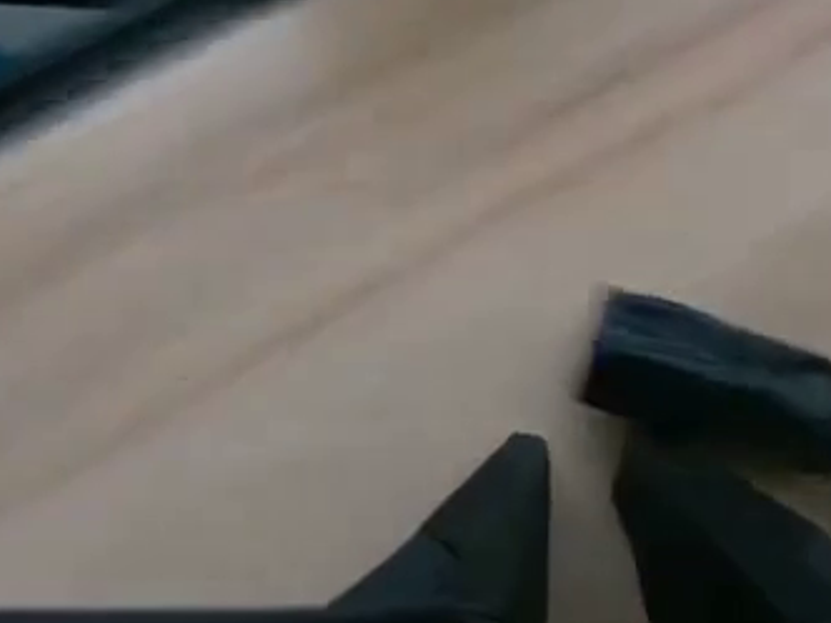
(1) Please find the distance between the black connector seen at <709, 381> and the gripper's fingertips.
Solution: 19 mm
